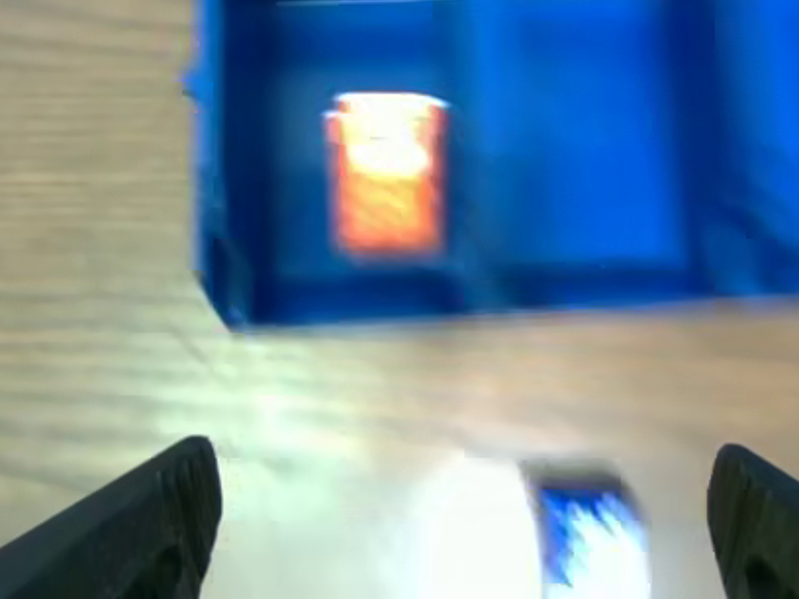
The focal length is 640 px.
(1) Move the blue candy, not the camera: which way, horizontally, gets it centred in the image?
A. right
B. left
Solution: B.
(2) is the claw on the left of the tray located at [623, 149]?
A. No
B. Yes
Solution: B.
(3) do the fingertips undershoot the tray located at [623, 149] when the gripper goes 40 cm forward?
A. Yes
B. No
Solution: B.
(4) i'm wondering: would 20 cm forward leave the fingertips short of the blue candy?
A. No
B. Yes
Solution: A.
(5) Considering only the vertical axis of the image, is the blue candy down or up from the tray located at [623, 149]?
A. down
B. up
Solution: A.
